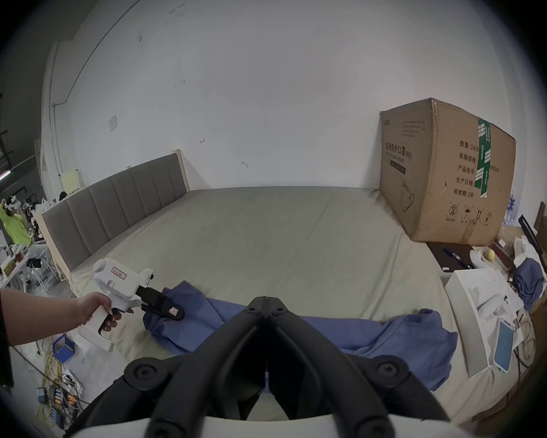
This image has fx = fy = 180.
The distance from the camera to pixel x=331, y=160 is 104.9 cm.
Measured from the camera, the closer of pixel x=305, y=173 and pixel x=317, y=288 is pixel x=317, y=288.
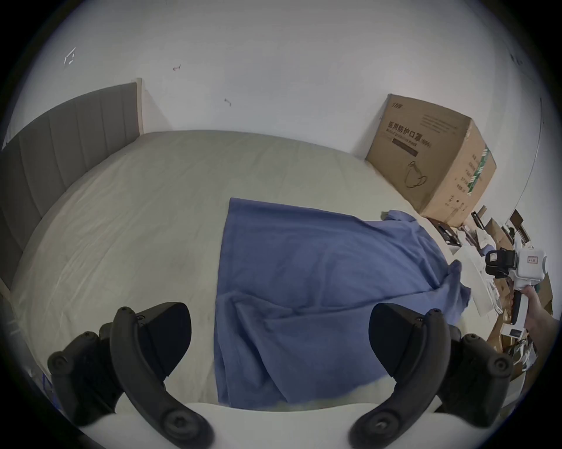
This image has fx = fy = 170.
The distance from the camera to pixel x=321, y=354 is 16.0 cm.
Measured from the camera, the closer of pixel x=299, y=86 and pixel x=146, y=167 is pixel x=146, y=167.
